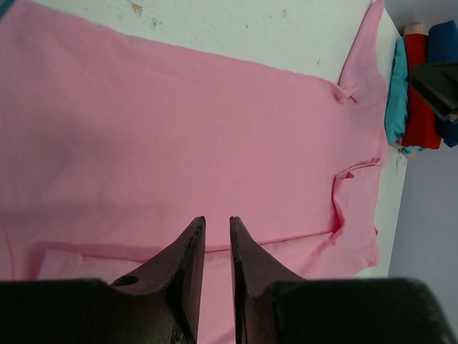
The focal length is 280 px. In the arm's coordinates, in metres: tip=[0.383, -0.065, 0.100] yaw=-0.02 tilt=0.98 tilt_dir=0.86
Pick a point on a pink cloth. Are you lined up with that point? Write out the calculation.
Pink cloth: at (179, 143)
Spot straight below the gripper: (139, 192)
Gap right in the image ≈ 0.037 m
Gap up in the image ≈ 0.037 m
Image right, in the arm's axes = (cos(yaw), sin(yaw)) = (cos(-0.02), sin(-0.02)) = (1.000, -0.020)
Image up, in the arm's axes = (-sin(yaw), cos(yaw)) = (0.020, 1.000)
Move = gap right × image right + gap up × image up = 0.037 × (1.000, -0.020) + 0.037 × (0.020, 1.000) = (0.038, 0.036) m
Target = tip + move = (0.383, -0.065) + (0.038, 0.036) = (0.421, -0.029) m
Length of the move = √(0.038² + 0.036²) = 0.052 m
Lined up (within 0.02 m)? 0.052 ≥ 0.02, so no
